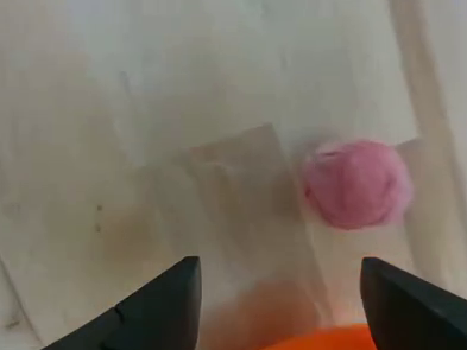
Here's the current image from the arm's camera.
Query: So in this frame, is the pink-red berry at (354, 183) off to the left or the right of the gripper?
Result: right
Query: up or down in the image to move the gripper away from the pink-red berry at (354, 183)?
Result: down
